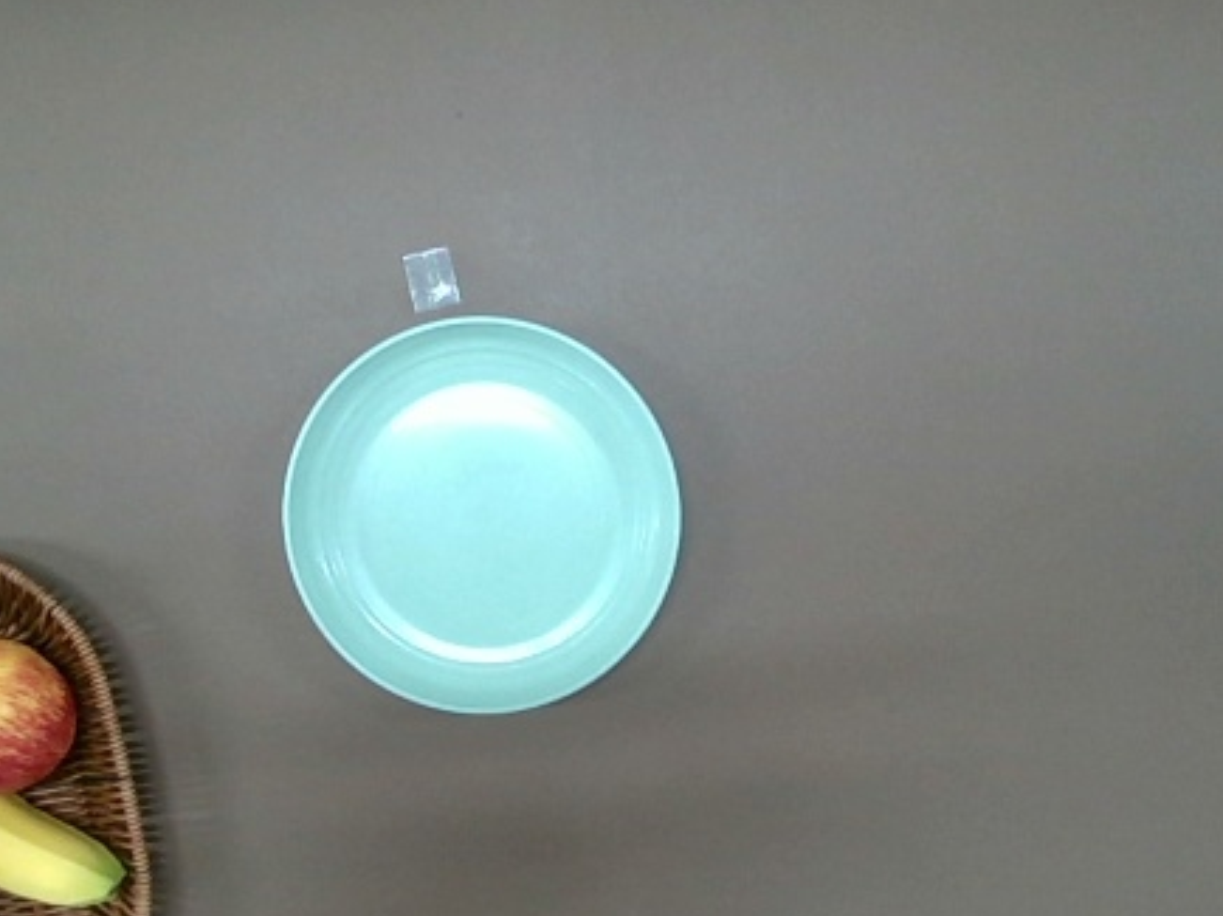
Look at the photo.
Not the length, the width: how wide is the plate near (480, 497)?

19.7 cm

